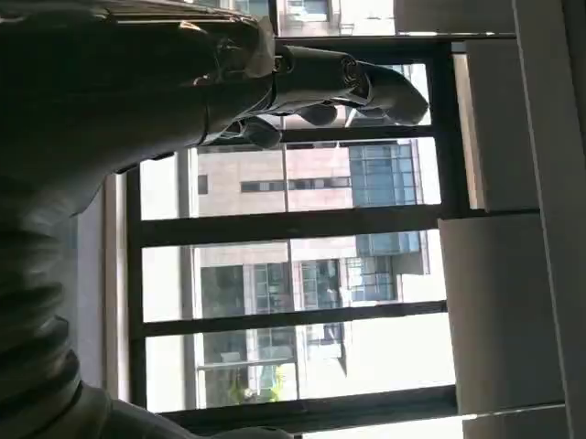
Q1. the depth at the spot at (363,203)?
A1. 2.48 m

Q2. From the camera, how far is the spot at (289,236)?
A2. 2.44 m

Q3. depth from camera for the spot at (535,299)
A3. 2.13 m

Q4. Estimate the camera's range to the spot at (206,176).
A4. 2.54 m

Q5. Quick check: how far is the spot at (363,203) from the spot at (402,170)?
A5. 0.34 m

